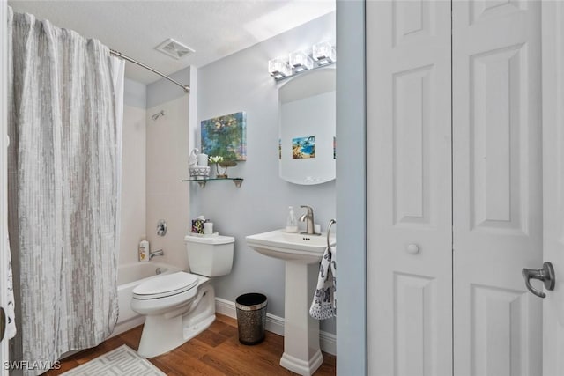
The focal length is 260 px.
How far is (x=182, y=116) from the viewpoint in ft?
8.68

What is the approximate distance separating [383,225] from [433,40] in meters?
0.64

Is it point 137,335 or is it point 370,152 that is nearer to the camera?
point 370,152

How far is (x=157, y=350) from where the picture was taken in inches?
70.9

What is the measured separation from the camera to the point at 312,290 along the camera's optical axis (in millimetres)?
1658

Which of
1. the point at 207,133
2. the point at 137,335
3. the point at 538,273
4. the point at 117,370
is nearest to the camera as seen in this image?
the point at 538,273

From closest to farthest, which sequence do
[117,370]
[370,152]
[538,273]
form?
1. [538,273]
2. [370,152]
3. [117,370]

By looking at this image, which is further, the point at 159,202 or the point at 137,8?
the point at 159,202

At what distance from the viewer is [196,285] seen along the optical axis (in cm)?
203

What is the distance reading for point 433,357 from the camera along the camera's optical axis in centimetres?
86

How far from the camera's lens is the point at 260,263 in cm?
216

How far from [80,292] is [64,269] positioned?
198mm

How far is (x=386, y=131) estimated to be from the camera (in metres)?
0.93

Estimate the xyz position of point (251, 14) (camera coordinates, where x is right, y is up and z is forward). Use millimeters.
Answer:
(-217, 1237, 1872)

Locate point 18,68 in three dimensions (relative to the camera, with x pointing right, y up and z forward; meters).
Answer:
(-1.48, 0.67, 1.48)

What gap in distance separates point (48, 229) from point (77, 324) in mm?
649

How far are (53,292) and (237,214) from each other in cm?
128

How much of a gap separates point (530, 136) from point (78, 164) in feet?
7.25

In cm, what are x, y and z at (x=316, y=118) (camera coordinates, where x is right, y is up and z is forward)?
(25, 50, 190)

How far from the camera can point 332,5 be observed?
1.79m

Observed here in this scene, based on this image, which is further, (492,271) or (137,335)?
(137,335)

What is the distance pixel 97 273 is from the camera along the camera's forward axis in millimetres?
1715

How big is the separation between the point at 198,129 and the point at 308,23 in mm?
1382
